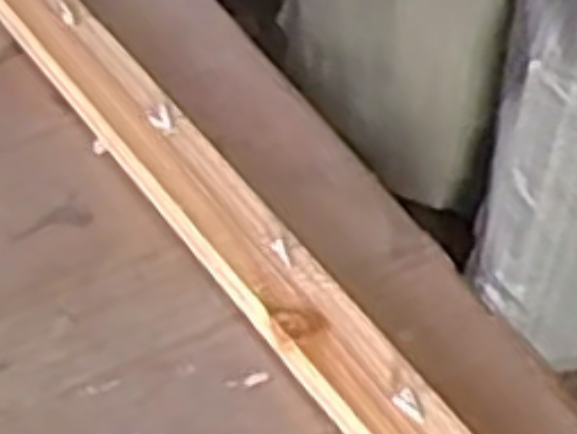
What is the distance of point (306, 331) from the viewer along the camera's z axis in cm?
37.4

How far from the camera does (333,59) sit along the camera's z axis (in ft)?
4.477

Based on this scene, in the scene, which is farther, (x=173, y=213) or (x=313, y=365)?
(x=173, y=213)

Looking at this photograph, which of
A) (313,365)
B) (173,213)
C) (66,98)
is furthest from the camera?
(66,98)

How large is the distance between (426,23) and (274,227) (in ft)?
2.750

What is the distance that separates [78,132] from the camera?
44.7 cm

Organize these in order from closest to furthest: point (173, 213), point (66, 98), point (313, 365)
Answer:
point (313, 365) → point (173, 213) → point (66, 98)

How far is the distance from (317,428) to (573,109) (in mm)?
729

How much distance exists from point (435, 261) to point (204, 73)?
107mm

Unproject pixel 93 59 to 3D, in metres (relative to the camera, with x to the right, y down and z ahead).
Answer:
(-0.066, -0.053, 0.445)

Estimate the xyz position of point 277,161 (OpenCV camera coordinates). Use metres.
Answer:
(-0.004, -0.018, 0.441)

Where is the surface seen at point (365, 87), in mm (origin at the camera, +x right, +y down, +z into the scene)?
(79, -135, 1396)

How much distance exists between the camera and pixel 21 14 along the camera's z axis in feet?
1.523

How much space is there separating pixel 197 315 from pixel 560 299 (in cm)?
81.4

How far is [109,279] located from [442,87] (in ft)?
2.878

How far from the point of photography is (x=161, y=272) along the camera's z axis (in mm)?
409

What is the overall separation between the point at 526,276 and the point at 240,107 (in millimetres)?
749

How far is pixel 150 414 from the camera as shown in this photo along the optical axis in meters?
0.371

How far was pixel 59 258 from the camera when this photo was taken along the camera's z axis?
0.409 metres

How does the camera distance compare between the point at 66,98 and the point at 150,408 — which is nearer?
the point at 150,408

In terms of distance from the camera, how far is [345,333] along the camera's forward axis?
1.227 feet

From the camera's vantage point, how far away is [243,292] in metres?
0.388
